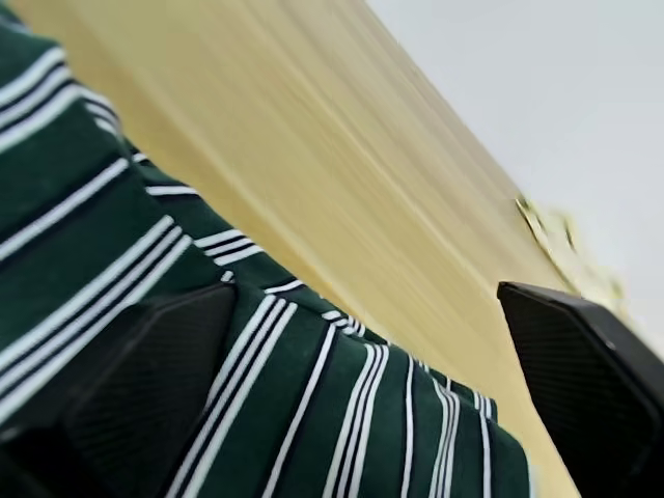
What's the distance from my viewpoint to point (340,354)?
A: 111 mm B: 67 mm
A: 111 mm
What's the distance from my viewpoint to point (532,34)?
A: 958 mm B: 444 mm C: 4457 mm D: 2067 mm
B: 444 mm
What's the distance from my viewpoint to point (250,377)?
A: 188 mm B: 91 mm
B: 91 mm
